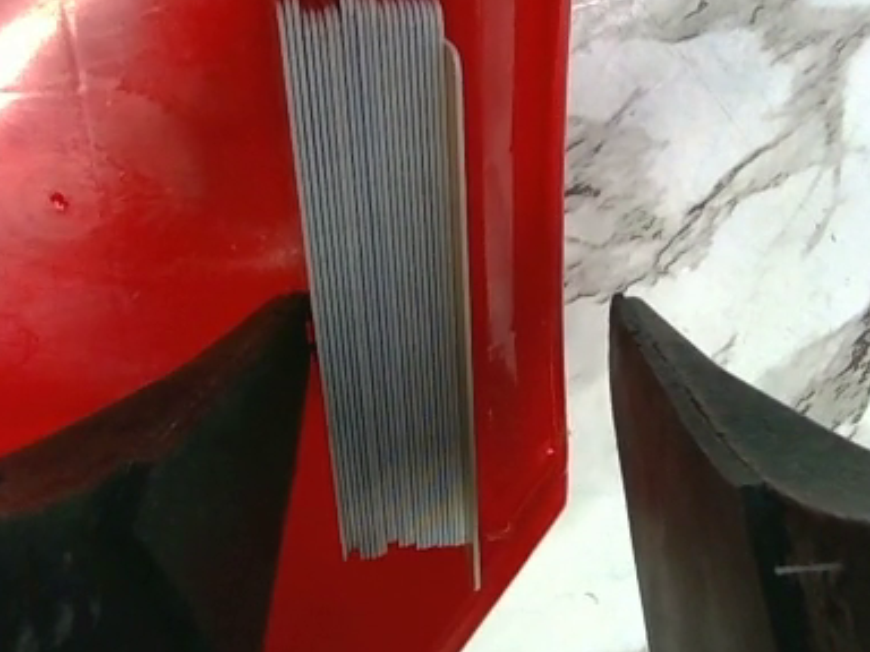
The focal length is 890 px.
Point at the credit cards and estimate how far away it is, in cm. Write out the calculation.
Pixel: (390, 270)
Opposite edges: (309, 275), (466, 258)
Span in pixels = √((466 − 309)² + (275 − 258)²) = 158 px
Real span ≈ 2.2 cm
Distance from the camera = focal length × real span / span in pixels = 890 × 2.2 / 158 = 12.4 cm
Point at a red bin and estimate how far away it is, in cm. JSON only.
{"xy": [41, 225], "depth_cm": 16.3}
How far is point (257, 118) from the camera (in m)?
0.161
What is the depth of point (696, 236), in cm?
18.9
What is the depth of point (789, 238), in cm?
19.3
